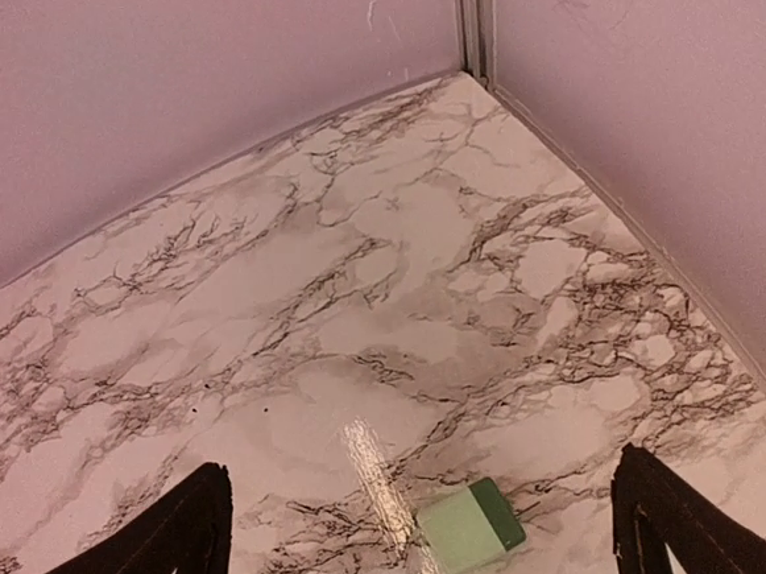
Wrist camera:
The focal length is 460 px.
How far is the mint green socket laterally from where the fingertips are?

right: 0.029 m

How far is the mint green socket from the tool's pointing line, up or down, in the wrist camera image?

down: 0.120 m

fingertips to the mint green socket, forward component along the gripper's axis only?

0.060 m

